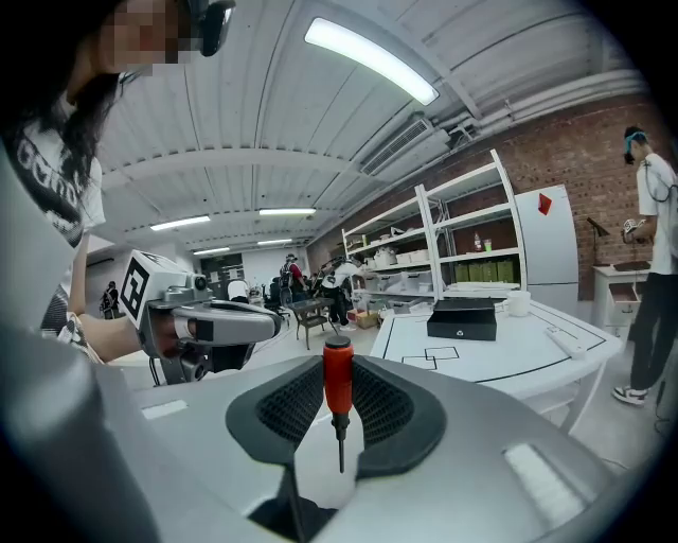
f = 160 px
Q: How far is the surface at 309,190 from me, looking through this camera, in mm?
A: ~3311 mm
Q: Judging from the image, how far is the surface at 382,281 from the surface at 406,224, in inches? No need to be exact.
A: ~49 in
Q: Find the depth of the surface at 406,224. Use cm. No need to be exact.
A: ~289 cm
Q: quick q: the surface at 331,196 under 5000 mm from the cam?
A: yes
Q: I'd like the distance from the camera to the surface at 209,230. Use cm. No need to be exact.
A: ~404 cm
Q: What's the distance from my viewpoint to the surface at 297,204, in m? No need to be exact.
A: ~3.89 m
